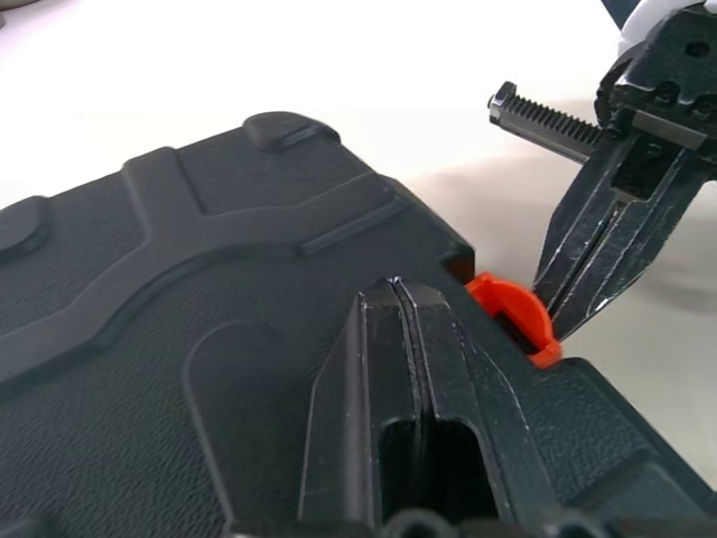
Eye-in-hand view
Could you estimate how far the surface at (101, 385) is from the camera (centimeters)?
approx. 9.9 centimeters
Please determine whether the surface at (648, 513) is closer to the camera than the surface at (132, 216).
yes
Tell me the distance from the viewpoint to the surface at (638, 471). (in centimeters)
approx. 7.8 centimeters
